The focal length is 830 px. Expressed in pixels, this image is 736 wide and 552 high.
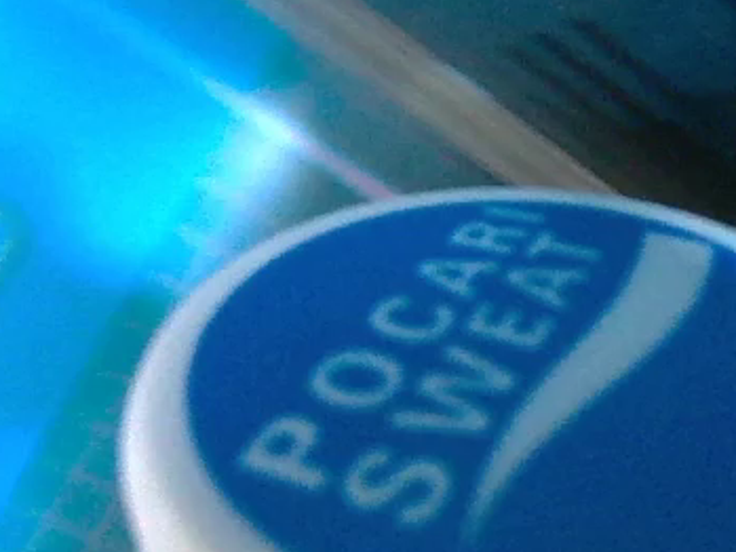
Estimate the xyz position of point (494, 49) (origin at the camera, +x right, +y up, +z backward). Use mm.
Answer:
(75, 133, -488)

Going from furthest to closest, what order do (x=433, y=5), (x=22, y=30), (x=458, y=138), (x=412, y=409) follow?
(x=458, y=138) > (x=22, y=30) > (x=433, y=5) > (x=412, y=409)

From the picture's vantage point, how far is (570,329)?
0.202 feet

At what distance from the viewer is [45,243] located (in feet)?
1.89

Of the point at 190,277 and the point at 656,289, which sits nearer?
the point at 656,289

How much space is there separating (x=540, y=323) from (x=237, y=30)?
554 millimetres

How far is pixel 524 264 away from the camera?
6.9 centimetres

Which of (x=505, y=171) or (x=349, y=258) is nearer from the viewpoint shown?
(x=349, y=258)

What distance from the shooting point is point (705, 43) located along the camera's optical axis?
1.102ft

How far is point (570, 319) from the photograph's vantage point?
6.3 cm

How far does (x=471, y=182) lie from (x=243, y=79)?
0.588 feet

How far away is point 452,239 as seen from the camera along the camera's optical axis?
0.241ft

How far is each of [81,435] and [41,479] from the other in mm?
41

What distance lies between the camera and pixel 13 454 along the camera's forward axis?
0.59 meters

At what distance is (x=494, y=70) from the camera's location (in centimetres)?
52.4

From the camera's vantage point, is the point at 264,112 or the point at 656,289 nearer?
the point at 656,289

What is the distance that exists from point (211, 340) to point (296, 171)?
545 mm

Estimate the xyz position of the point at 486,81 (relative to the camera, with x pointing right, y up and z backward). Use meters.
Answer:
(0.080, 0.130, -0.555)

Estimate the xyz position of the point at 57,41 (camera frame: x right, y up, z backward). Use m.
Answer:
(-0.197, 0.150, -0.561)

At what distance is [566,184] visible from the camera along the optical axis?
2.009 ft

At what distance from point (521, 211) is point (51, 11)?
0.55 meters

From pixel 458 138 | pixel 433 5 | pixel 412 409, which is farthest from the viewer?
pixel 458 138

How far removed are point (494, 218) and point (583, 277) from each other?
0.01 meters
